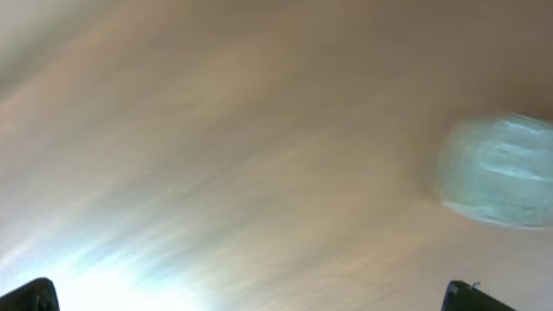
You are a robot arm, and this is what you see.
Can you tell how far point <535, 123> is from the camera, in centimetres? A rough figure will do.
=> Close to 31 centimetres.
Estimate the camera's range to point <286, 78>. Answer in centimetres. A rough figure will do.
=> That's 36 centimetres.
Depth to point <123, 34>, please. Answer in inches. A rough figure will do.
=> Roughly 16 inches from the viewpoint.
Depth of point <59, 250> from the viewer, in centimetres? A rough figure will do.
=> Approximately 38 centimetres.
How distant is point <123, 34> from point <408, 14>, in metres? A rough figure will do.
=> I'd say 0.28 metres.
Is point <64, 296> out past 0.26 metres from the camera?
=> Yes.
